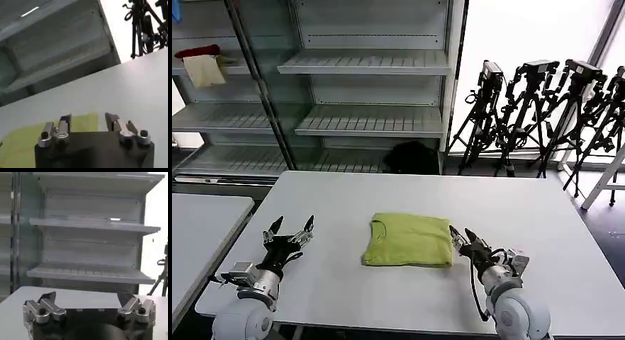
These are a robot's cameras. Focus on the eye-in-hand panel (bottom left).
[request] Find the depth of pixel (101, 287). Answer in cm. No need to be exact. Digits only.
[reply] 139
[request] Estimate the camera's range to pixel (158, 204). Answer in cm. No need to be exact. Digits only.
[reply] 153
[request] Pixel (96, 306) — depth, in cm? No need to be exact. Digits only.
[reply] 45
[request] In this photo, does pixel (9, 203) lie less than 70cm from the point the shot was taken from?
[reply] No.
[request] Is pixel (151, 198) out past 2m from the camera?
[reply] No.
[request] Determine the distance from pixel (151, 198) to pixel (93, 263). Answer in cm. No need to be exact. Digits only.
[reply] 87
